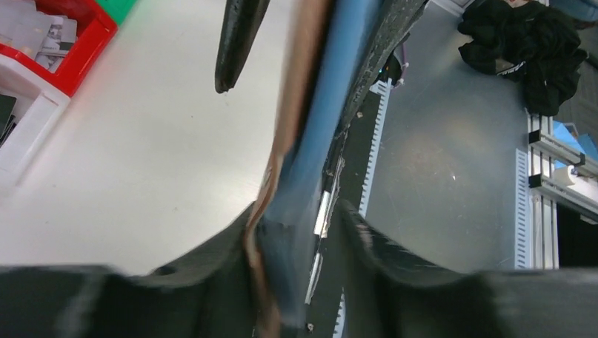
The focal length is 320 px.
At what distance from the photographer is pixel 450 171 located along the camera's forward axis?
2.009 ft

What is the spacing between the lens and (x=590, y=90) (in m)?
2.583

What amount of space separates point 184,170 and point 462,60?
0.649 metres

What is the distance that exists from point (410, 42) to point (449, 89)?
0.423 ft

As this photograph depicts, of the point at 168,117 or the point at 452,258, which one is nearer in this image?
the point at 168,117

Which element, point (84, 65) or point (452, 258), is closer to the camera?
point (84, 65)

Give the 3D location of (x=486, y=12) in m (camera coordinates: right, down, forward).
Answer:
(0.421, -0.353, 0.703)

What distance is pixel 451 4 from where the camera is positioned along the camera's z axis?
30.01 inches

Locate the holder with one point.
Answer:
(304,135)

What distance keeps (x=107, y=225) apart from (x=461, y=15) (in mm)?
854

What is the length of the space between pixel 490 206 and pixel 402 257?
2.126ft

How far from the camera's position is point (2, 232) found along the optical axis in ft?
1.161

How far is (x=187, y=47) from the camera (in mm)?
489

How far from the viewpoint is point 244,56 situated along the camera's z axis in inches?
3.91

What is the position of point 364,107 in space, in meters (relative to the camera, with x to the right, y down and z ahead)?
(0.119, -0.111, 0.577)

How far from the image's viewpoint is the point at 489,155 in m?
0.663

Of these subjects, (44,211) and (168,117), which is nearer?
(44,211)

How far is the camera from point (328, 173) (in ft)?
1.690
